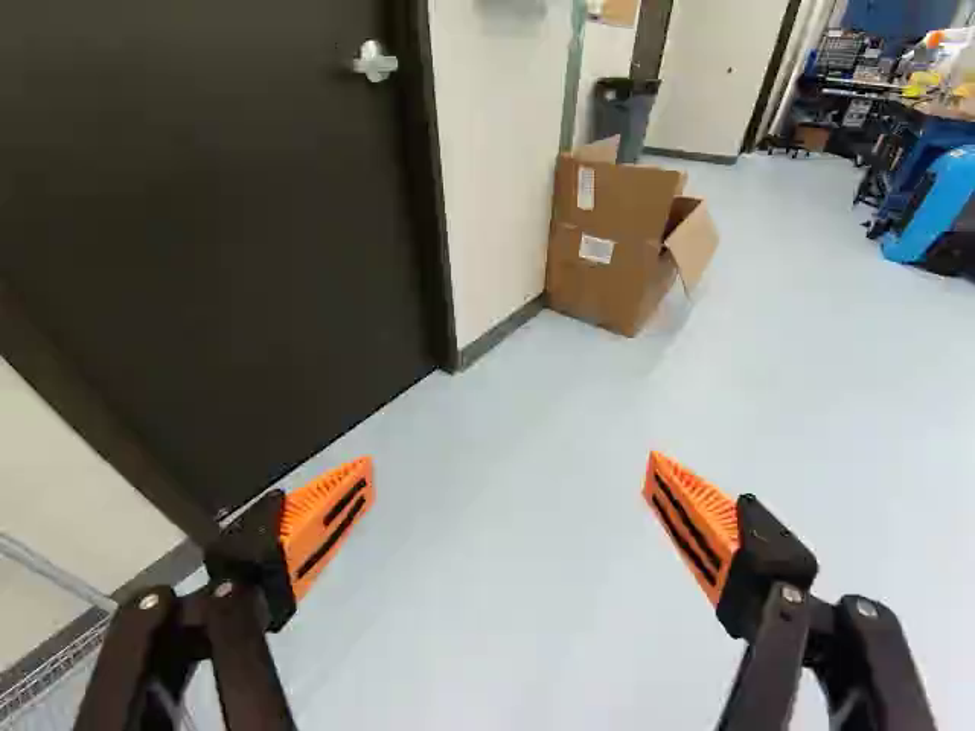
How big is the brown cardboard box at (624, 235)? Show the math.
True size ≈ 67.3 cm
Edges: (593, 323), (650, 167)
Apparent size = sqrt((650 - 593)^2 + (323 - 167)^2) = 166 px
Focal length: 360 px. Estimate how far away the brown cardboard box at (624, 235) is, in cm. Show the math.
Distance from the camera = focal length * true size / apparent size = 360 * 67.3 / 166 = 146.0 cm
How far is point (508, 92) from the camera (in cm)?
110.6
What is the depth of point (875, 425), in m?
1.301
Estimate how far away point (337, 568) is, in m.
0.936
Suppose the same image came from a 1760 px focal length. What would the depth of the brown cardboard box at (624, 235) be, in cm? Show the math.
Distance from the camera = focal length * true size / apparent size = 1760 * 67.3 / 166 = 713.5 cm
